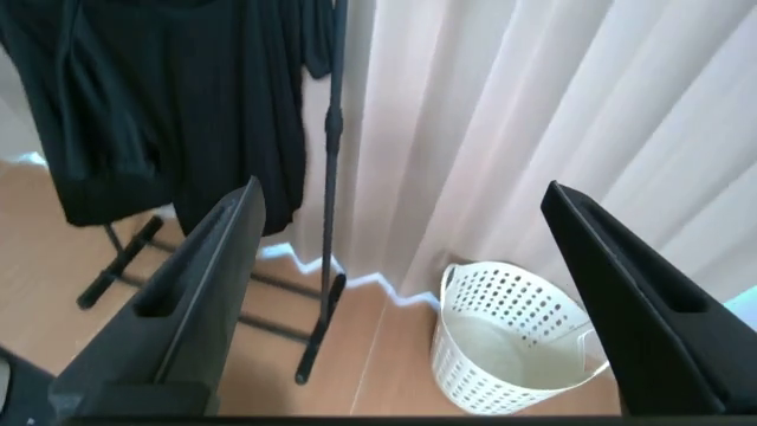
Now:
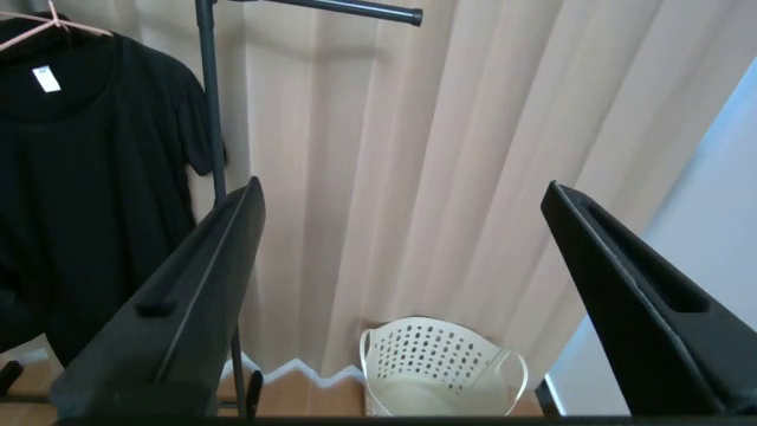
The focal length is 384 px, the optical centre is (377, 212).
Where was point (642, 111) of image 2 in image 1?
out of view
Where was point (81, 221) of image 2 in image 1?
[209, 109]
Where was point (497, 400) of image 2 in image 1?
[572, 366]
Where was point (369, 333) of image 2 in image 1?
[455, 267]
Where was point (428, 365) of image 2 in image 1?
[506, 311]
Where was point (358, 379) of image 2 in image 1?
[434, 306]
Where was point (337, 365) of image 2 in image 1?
[416, 288]
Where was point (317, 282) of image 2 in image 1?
[413, 206]
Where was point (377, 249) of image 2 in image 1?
[482, 186]
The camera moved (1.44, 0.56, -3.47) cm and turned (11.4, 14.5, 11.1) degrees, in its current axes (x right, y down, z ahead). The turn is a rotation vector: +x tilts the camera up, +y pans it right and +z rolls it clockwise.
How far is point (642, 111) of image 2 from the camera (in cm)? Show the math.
Same point in image 1: out of view, so can't triangulate
Depth ≈ 75.2 cm
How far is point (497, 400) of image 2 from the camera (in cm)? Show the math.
Same point in image 1: (572, 366)
Lens distortion: small
With the camera's turn undone = (572, 366) rotated by (-11.4, -14.5, -11.1) degrees = (506, 409)
Parallax in x = 506 − 497 = 9 px, too small to triangulate
Depth ≈ 111.4 cm
